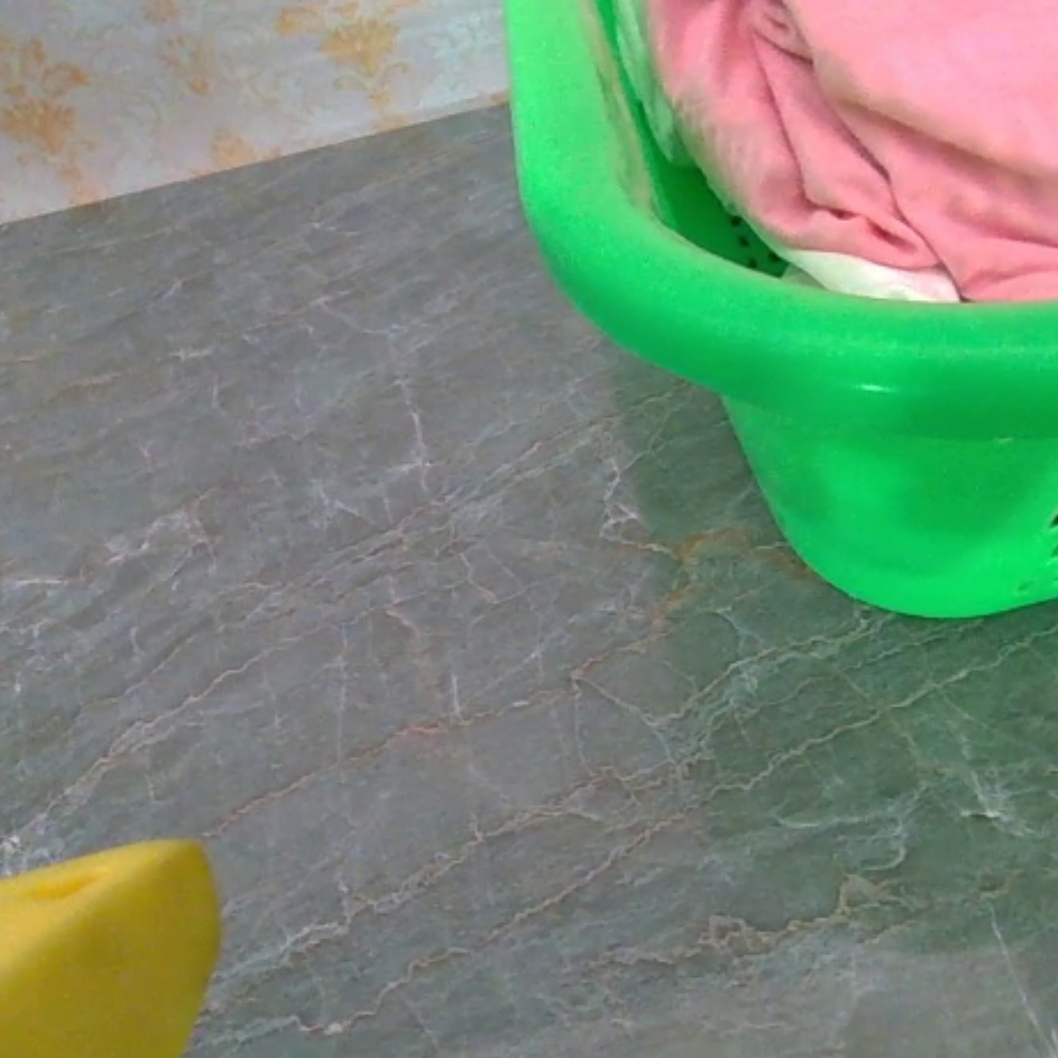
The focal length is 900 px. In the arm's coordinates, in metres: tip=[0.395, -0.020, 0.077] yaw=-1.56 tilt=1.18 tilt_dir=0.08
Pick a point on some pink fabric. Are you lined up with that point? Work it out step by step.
Pink fabric: pixel (1029, 148)
Where the gripper would land if lowered vertically: (729, 1028)
Error right in the picture ≈ 0.080 m
Error up in the picture ≈ 0.153 m
Picture right, in the arm's axes = (cos(yaw), sin(yaw)) = (cos(-1.56), sin(-1.56)) = (0.011, -1.000)
Picture up, in the arm's axes = (-sin(yaw), cos(yaw)) = (1.000, 0.011)
Move = error right × picture right + error up × picture up = 0.080 × (0.011, -1.000) + 0.153 × (1.000, 0.011) = (0.154, -0.078) m
Goal = tip + move = (0.395, -0.020) + (0.154, -0.078) = (0.549, -0.098) m
Length of the move = √(0.154² + (-0.078)²) = 0.173 m
Lined up (within 0.02 m)? 0.173 ≥ 0.02, so no
